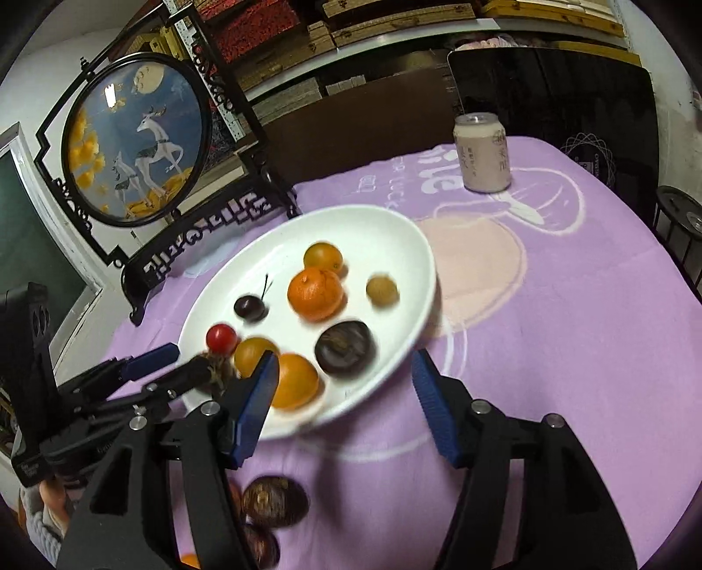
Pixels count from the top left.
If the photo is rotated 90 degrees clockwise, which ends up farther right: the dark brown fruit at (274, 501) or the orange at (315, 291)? the orange
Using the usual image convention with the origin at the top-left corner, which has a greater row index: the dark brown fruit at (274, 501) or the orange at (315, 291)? the dark brown fruit
